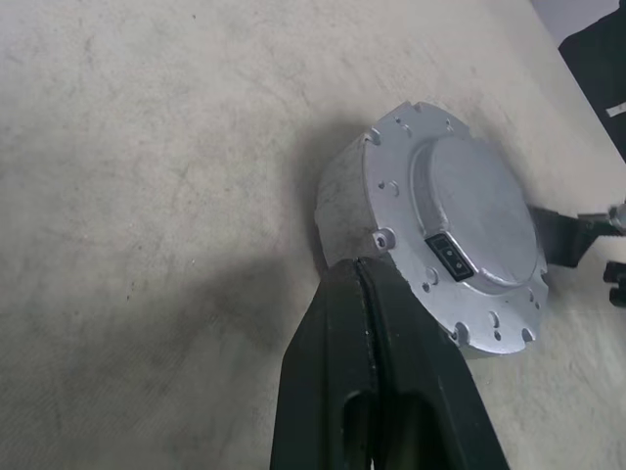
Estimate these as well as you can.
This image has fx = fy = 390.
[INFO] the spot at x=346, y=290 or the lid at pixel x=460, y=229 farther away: lid at pixel x=460, y=229
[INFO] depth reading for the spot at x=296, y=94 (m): 0.16
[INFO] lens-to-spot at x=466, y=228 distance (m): 0.13
